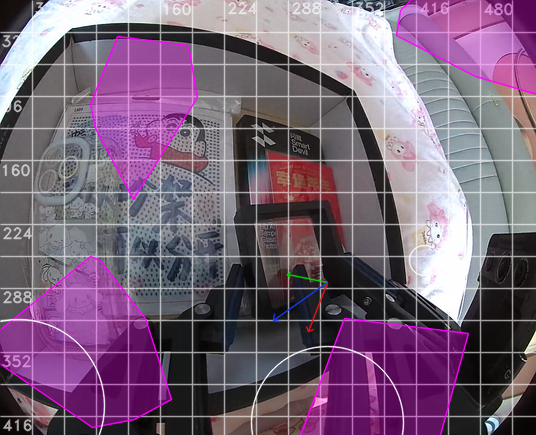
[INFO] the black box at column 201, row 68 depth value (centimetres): 14
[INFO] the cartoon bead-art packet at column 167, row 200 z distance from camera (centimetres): 13
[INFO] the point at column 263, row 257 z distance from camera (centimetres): 16
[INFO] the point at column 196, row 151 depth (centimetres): 15
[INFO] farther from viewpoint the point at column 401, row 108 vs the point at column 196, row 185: point at column 401, row 108
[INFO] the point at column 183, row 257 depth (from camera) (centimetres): 13
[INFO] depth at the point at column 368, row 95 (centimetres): 36
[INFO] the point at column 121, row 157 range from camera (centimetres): 12
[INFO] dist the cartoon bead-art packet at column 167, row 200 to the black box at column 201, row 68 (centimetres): 12
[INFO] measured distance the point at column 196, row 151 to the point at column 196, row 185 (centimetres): 3
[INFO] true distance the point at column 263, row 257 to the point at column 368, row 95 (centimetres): 43
